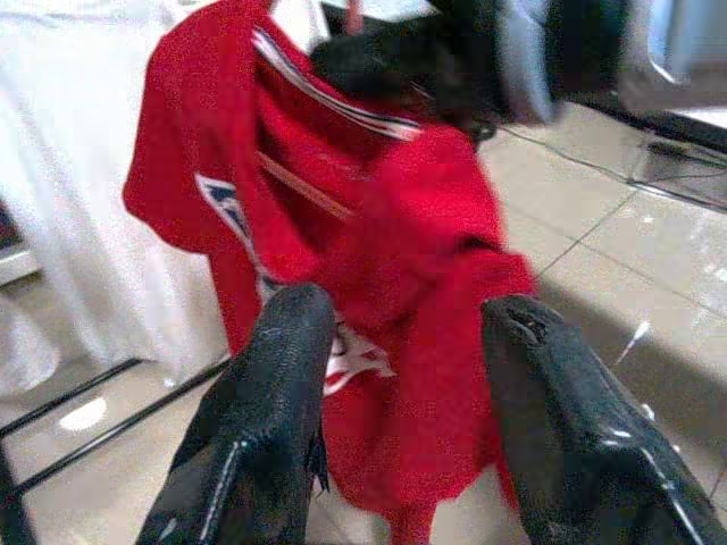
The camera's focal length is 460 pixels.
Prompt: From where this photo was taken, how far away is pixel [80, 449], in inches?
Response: about 32.3 in

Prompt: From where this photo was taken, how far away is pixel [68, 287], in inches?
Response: about 29.7 in

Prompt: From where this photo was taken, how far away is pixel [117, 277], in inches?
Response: about 28.7 in

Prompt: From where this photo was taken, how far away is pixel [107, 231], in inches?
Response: about 26.6 in

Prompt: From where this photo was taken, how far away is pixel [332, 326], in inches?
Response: about 3.7 in

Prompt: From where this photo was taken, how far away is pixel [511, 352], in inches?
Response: about 3.2 in

